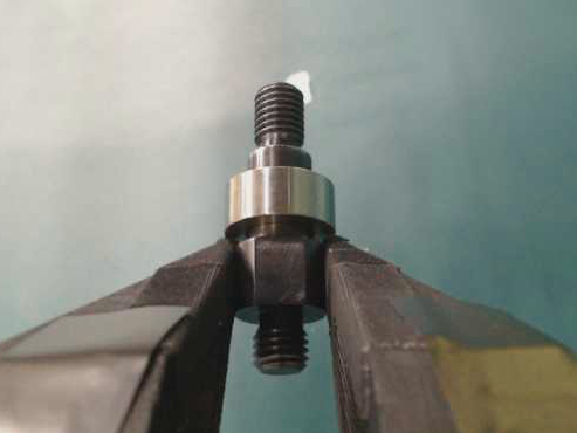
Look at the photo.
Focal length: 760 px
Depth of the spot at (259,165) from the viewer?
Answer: Around 0.156m
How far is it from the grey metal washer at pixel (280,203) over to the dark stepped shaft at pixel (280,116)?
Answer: Around 0.021m
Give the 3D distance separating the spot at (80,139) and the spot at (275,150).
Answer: Around 0.117m
